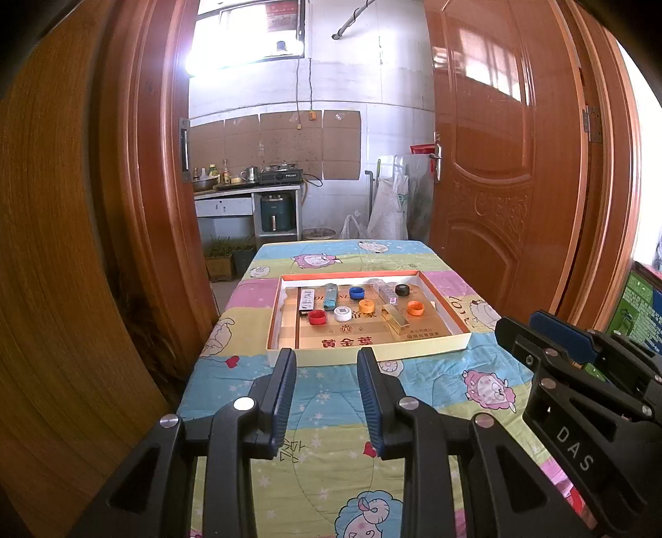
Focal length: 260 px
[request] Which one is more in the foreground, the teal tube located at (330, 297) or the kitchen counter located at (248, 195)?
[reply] the teal tube
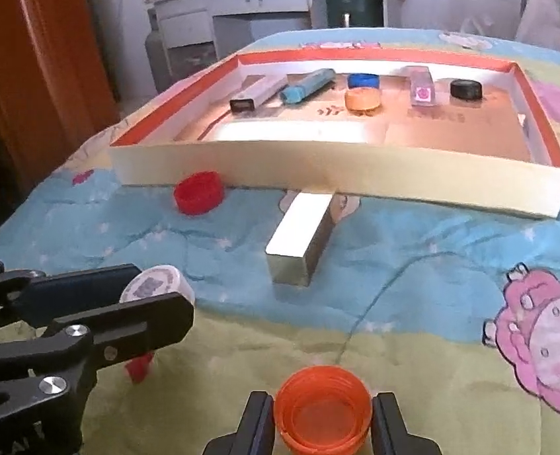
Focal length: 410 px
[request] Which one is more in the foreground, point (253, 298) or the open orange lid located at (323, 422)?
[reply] the open orange lid located at (323, 422)
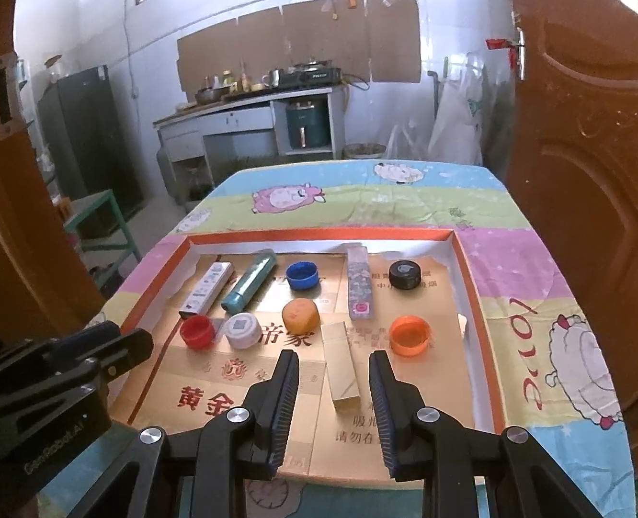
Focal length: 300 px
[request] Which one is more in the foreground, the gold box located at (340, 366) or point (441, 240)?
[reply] the gold box located at (340, 366)
